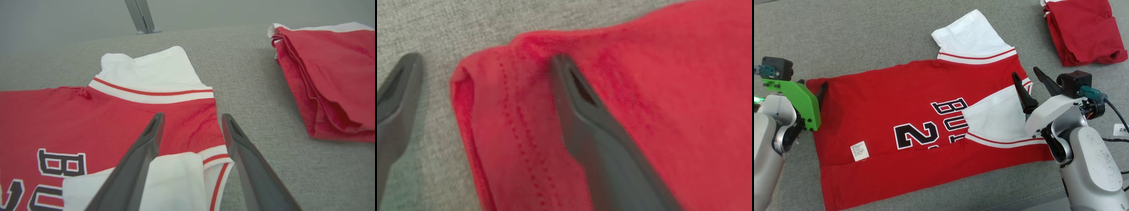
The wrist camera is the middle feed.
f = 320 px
- camera depth of pixel (455, 103) (centimetres): 9.2
- the garment at (746, 115) z distance from camera (centimetres): 11.1
- line length the garment at (746, 115) to pixel (455, 103) (centimetres): 8.6
